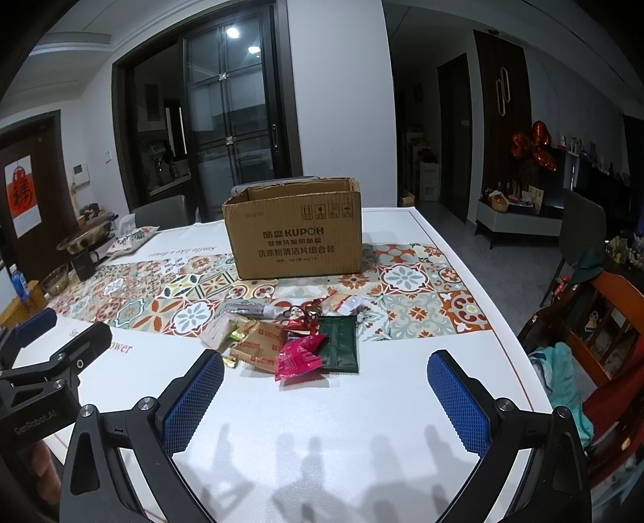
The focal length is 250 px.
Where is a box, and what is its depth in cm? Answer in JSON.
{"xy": [302, 227], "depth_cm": 39.9}
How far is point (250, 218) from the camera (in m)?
0.39
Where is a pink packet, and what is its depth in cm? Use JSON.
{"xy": [296, 358], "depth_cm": 25.6}
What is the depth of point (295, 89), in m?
1.17
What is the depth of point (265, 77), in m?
1.19
